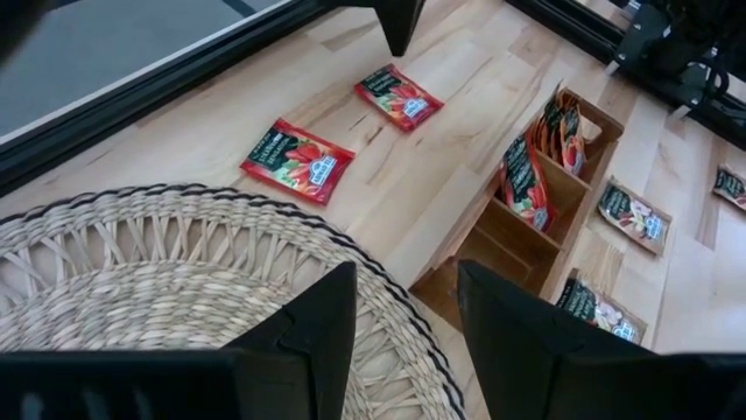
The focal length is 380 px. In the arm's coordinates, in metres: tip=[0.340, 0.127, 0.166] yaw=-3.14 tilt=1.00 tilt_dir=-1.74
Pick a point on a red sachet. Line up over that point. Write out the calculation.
Red sachet: at (294, 159)
Spot straight below the gripper: (326, 389)
Gap right in the image ≈ -0.044 m
Gap up in the image ≈ 0.172 m
Image right, in the arm's axes = (cos(yaw), sin(yaw)) = (cos(-3.14), sin(-3.14)) = (-1.000, -0.002)
Image up, in the arm's axes = (-sin(yaw), cos(yaw)) = (0.002, -1.000)
Move = gap right · image right + gap up · image up = -0.044 · (-1.000, -0.002) + 0.172 · (0.002, -1.000) = (0.044, -0.172) m
New position = tip + move = (0.340, 0.127) + (0.044, -0.172) = (0.384, -0.045) m
Distance to move = √(0.044² + (-0.172)²) = 0.178 m
Lined up before moving (within 0.02 m)? 0.178 ≥ 0.02, so no
